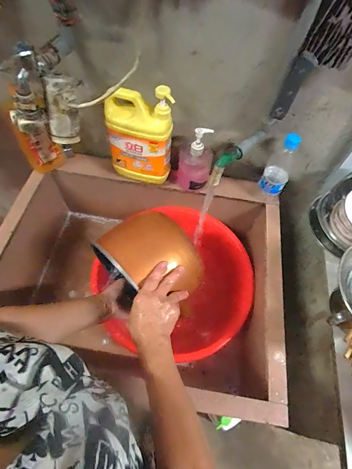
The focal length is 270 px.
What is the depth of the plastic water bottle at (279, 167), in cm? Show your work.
Opposite edges: (295, 133), (267, 193)
Actual size ≈ 16.6 cm
Size in the image = √((295 − 267)² + (193 − 133)²) = 66 px
Depth = focal length × actual size ÷ size in the image = 270 × 16.6 ÷ 66 = 67.9 cm
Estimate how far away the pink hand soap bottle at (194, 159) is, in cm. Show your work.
Opposite edges: (200, 127), (189, 191)
Actual size ≈ 16.6 cm
Size in the image = √((200 − 189)² + (191 − 127)²) = 65 px
Depth = focal length × actual size ÷ size in the image = 270 × 16.6 ÷ 65 = 69.0 cm
